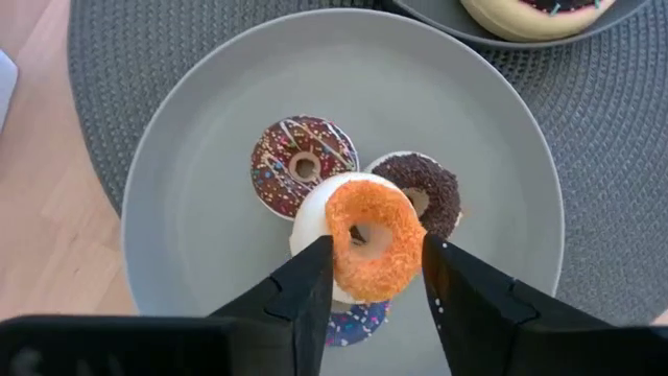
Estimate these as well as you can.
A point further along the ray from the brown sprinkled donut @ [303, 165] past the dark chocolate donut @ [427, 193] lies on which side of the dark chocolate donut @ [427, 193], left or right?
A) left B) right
B

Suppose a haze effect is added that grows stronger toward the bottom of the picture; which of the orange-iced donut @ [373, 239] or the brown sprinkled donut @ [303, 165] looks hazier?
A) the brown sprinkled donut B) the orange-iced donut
B

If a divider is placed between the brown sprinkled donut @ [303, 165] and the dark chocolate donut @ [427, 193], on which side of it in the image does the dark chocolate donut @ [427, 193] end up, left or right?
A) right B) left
A

